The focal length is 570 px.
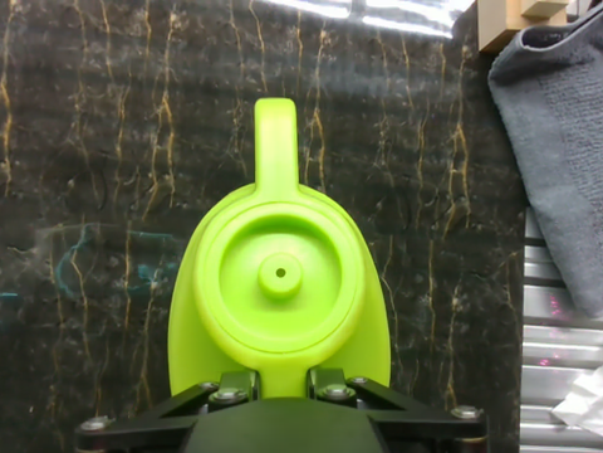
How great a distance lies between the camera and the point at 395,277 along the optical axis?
1.857 feet

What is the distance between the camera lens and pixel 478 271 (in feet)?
1.90

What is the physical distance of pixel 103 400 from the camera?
20.49 inches

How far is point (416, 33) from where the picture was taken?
22.99 inches

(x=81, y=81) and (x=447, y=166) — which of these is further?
(x=447, y=166)

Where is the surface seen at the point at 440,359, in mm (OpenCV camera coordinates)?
(138, 131, 567)

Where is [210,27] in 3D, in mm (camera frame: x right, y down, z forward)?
(-89, -195, 555)

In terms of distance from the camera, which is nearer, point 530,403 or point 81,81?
point 81,81

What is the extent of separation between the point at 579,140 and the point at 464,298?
0.661 feet

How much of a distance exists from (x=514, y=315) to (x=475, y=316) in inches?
1.62

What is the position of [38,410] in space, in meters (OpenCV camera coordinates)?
(-0.237, 0.166, 0.512)

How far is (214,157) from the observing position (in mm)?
547

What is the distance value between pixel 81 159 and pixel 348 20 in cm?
29.6

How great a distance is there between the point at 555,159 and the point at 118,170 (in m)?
0.43

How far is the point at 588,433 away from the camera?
1.923ft

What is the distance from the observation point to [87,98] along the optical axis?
53.4 cm

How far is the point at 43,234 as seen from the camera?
0.52 metres

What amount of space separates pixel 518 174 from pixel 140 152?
15.00 inches

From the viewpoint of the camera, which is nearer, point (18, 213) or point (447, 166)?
point (18, 213)

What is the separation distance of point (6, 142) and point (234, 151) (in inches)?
8.21

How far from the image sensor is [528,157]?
1.898 ft
